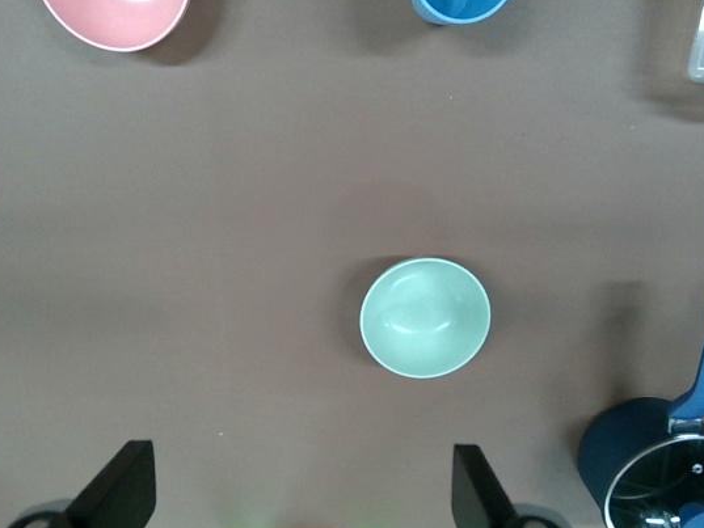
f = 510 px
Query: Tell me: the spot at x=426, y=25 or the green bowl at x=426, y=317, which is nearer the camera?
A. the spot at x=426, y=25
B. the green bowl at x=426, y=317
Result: A
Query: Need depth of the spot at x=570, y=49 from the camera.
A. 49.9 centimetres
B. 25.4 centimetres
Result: A
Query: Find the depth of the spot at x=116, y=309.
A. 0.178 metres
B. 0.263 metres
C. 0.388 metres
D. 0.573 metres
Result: D
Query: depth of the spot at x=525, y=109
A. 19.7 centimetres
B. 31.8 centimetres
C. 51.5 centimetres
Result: C
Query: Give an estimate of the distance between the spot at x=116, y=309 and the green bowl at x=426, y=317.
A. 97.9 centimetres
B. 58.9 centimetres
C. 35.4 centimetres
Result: C
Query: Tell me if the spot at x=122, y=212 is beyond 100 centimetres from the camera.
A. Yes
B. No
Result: B
